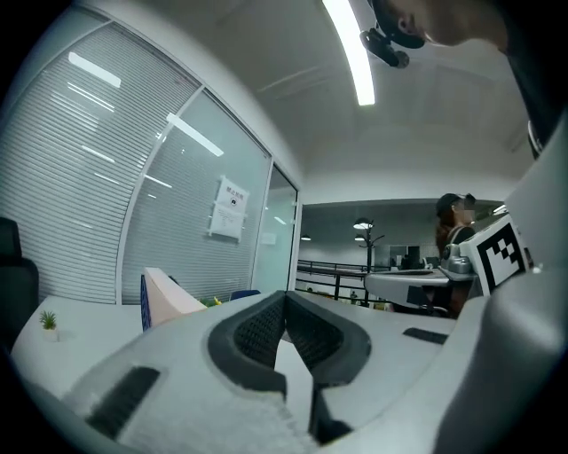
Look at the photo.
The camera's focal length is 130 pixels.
[request] How far does the surface at (320, 190) lie from the point of view of this shot in m? No need to be exact. Use a full sentence.
[reply] The depth of the surface at (320, 190) is 2.5 meters.
[request] Which is the closer of the two, the surface at (201, 274) or the surface at (272, 155)? Use a full sentence.
[reply] Comparing the surface at (201, 274) and the surface at (272, 155), the smaller distance from the camera belongs to the surface at (201, 274).
[request] How far is the surface at (393, 183) from me, looking through this camera in m? No need to be exact. Use a full sentence.
[reply] The surface at (393, 183) appears at a camera distance of 1.8 meters.
[request] Distance of the surface at (264, 275) from the lens in m? No need to be exact. Use a full sentence.
[reply] The camera sees the surface at (264, 275) at a depth of 1.6 meters.
[request] The surface at (320, 190) and the surface at (272, 155): distance in m? No need to be exact. Use a full sentence.
[reply] The Euclidean distance from the surface at (320, 190) to the surface at (272, 155) measures 1.2 meters.
[request] Tell me the distance from the camera to the surface at (245, 105). Report lengths in m. No need to be exact. Use a full sentence.
[reply] The camera is separated from the surface at (245, 105) by 1.2 meters.
